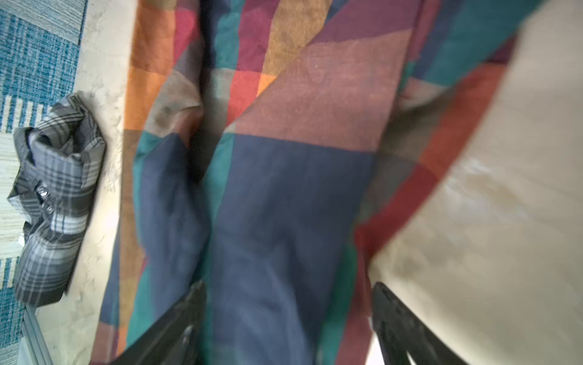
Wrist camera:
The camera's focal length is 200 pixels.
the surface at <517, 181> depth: 9.0 cm
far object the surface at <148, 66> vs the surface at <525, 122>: The surface at <148, 66>
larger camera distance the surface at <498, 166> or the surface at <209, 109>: The surface at <209, 109>
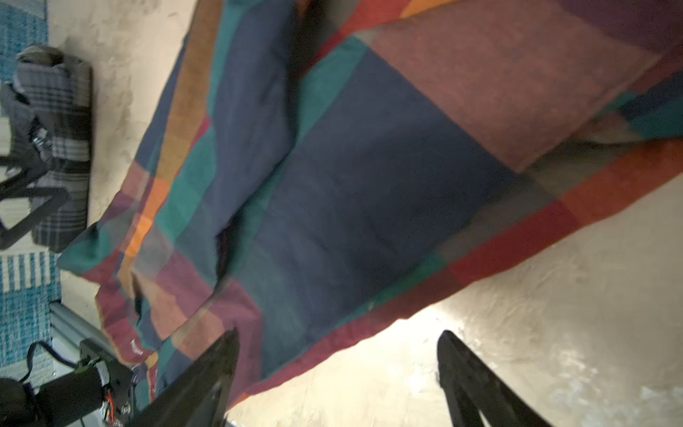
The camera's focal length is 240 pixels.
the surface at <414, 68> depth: 10.7 cm
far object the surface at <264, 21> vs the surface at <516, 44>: The surface at <264, 21>
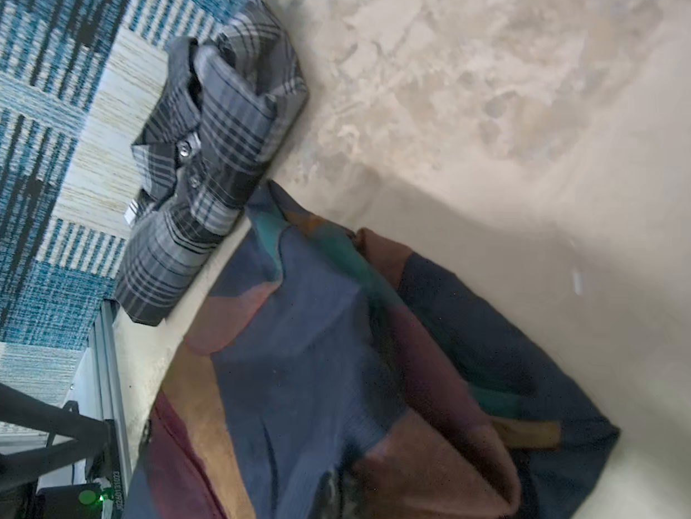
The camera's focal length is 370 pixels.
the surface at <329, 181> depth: 26.2 cm
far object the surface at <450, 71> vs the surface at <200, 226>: The surface at <200, 226>
